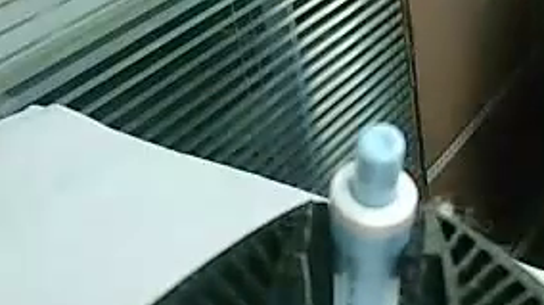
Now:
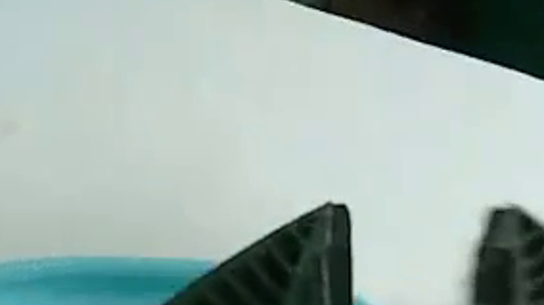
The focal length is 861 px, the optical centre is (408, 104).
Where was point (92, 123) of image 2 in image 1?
out of view
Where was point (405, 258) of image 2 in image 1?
out of view
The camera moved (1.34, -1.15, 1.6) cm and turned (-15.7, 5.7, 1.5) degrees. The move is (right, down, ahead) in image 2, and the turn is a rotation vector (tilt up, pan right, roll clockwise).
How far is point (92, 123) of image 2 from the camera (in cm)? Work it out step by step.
Match in image 1: out of view, so can't triangulate
Depth ≈ 47.4 cm
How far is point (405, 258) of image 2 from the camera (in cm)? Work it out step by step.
Match in image 1: out of view, so can't triangulate
Depth ≈ 41.4 cm
